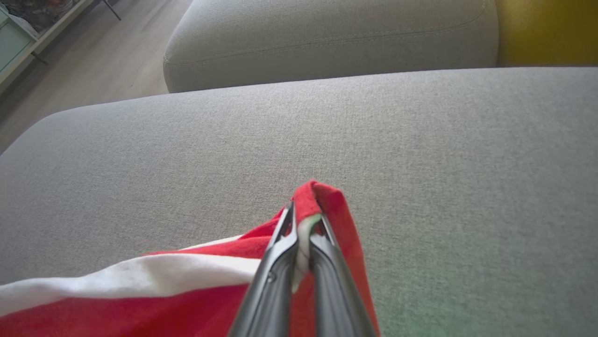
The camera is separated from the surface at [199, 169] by 20.1 cm.
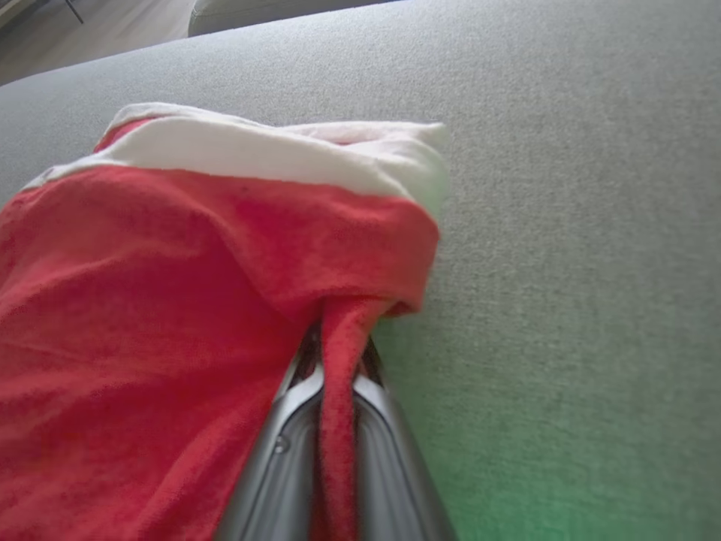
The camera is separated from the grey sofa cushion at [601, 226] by 12.1 cm.
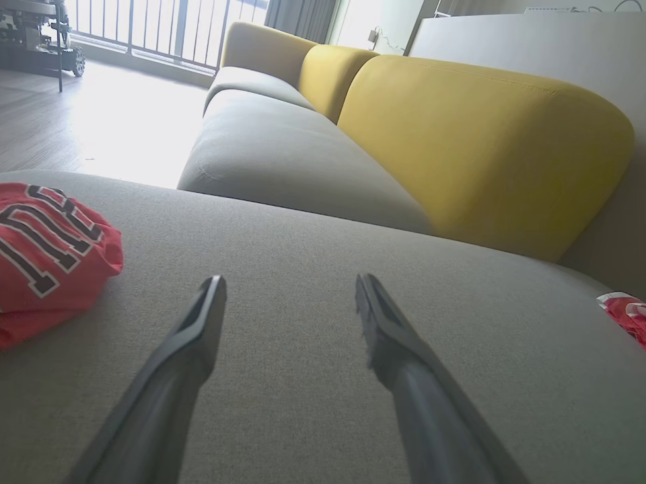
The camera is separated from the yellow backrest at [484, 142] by 72.2 cm.
